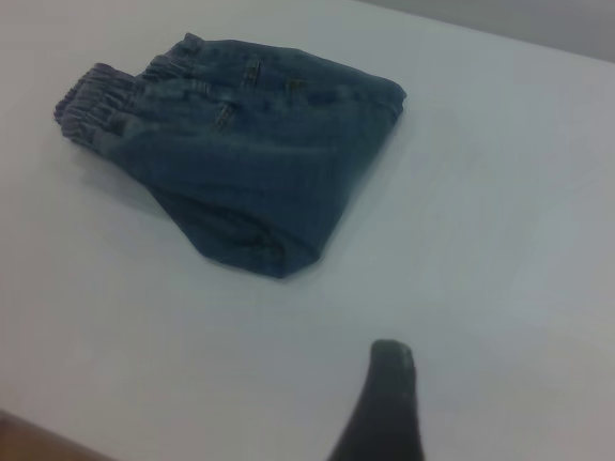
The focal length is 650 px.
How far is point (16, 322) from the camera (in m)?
0.501
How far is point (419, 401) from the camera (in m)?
0.101
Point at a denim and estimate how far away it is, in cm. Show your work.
Position in the image: (250, 139)
Edge pixels: (137, 77), (349, 197)
Apparent size = √((349 - 137)² + (197 - 77)²) = 244 px
Actual size ≈ 23.0 cm
Depth = focal length · actual size / apparent size = 650 · 23.0 / 244 = 61.3 cm
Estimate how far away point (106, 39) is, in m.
0.731
